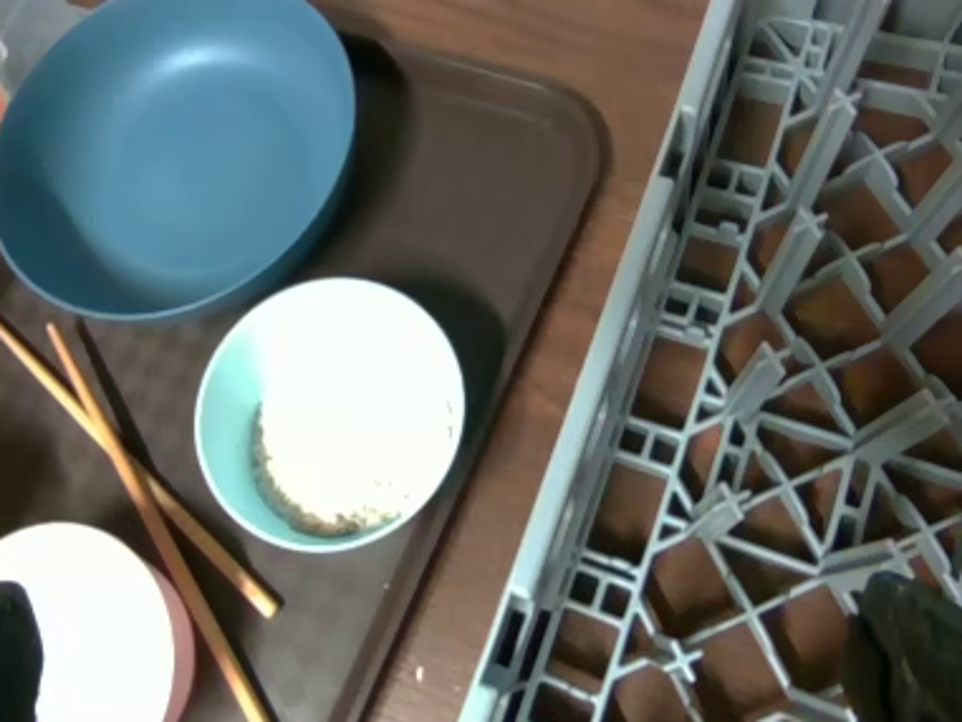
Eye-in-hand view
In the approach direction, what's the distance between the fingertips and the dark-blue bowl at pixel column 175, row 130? 0.411 metres.
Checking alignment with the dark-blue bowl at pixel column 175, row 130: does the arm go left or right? Left.
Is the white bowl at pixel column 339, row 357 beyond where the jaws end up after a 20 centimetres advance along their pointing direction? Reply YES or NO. YES.
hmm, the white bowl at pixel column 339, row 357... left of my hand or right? Left.
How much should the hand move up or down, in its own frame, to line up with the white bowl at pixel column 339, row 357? Down 0.096 metres.
